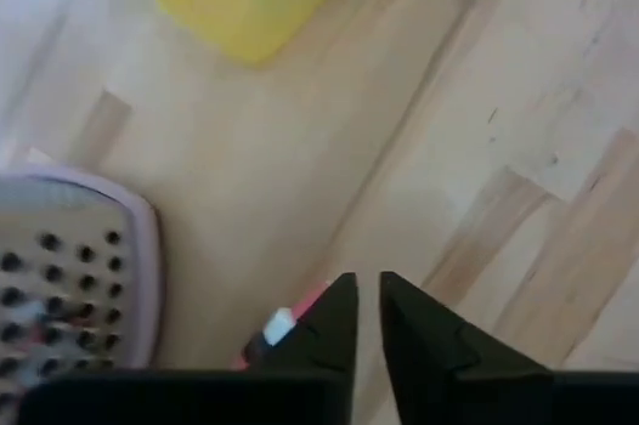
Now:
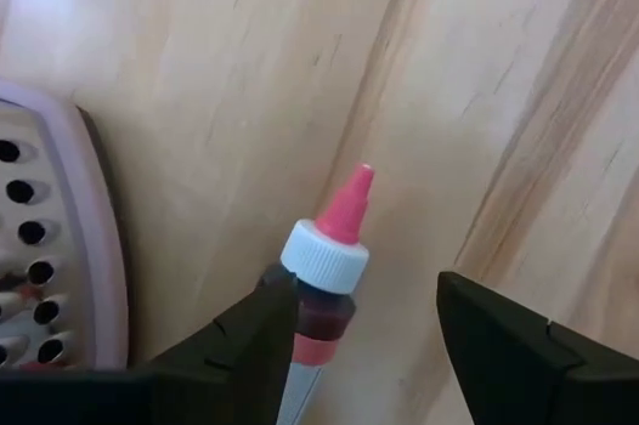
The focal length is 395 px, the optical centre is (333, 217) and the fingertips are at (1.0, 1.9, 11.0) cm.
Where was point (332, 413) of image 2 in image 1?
out of view
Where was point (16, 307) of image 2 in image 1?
[66, 333]
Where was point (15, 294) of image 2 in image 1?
[67, 324]
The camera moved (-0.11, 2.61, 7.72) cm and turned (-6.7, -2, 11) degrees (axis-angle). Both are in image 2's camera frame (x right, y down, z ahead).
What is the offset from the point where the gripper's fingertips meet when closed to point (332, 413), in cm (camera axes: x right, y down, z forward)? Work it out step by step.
In image 1: out of view, so can't triangulate
Depth by eye ~ 15.7 cm
Right of the camera = (x - centre x) * depth / focal length = (332 - 333) * 15.7 / 395 = 0.0 cm
Down from the camera = (y - centre y) * depth / focal length = (413 - 217) * 15.7 / 395 = 7.8 cm
From the fingertips = (right, down, depth) - fingertips = (0.0, 7.8, 15.7) - (1.0, 1.9, 11.0) = (-1.0, 5.9, 4.7) cm
Between the fingers? no
